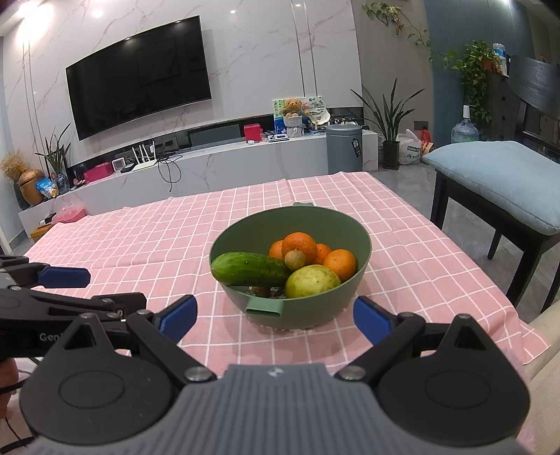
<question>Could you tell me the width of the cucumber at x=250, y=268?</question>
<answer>3cm</answer>
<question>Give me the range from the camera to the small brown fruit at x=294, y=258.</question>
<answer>31cm</answer>
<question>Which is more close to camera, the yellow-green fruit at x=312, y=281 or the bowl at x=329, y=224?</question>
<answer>The yellow-green fruit</answer>
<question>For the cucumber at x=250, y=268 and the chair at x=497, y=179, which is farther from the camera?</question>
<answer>The chair</answer>
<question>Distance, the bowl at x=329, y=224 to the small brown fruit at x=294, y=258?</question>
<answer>9cm</answer>
